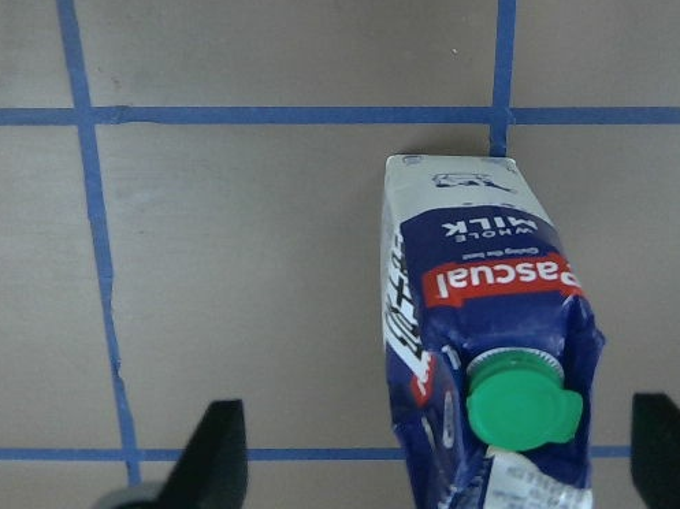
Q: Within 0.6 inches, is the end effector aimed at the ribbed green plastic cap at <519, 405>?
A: No
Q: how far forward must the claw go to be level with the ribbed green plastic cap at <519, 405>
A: 3.7 centimetres
